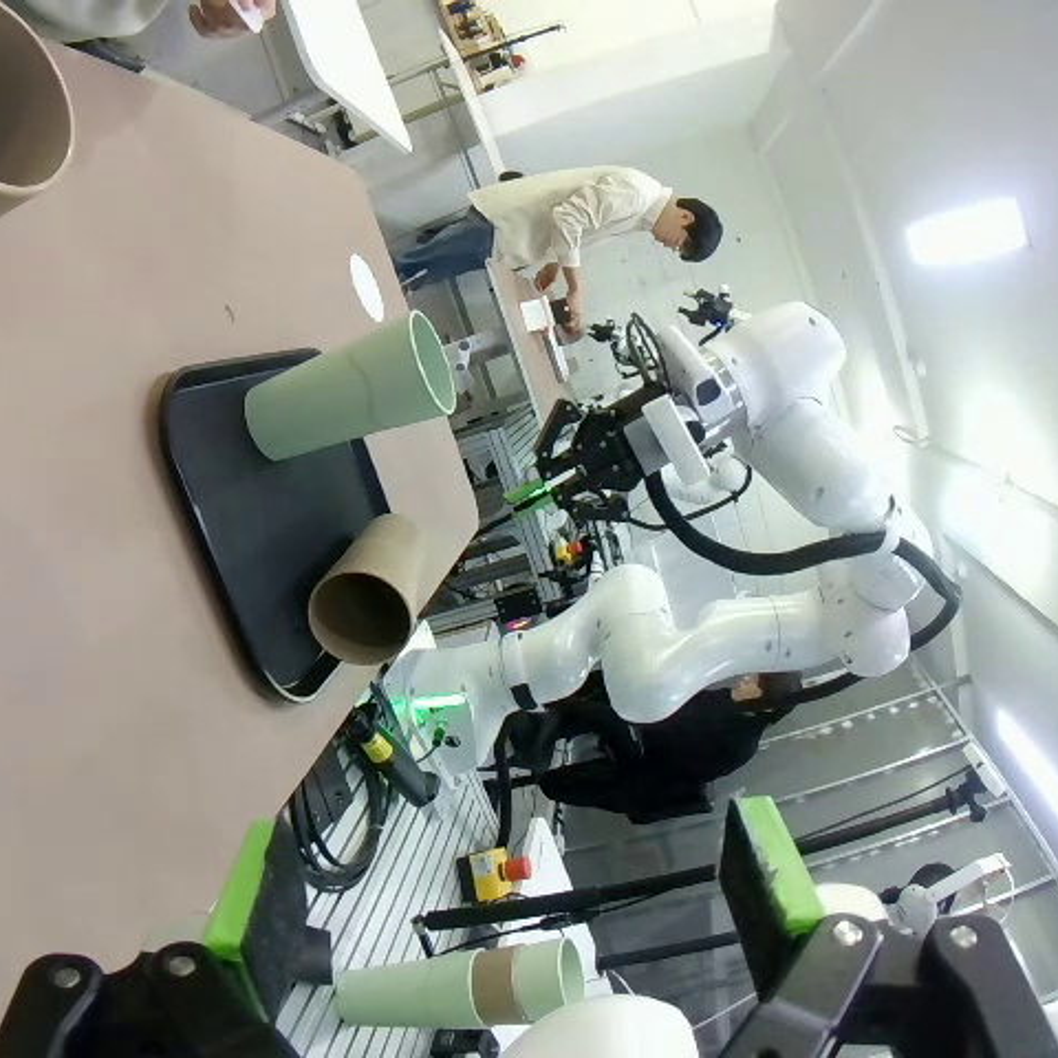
After a horizontal flip (left swapped with right), which half of the image would the tan cup @ (362, 611) be in, left or right?
1) left 2) right

2

To push the black tray @ (270, 523) off the nearer of the photo's left and right edges, which side of it do I poke, left or right?
1) right 2) left

1

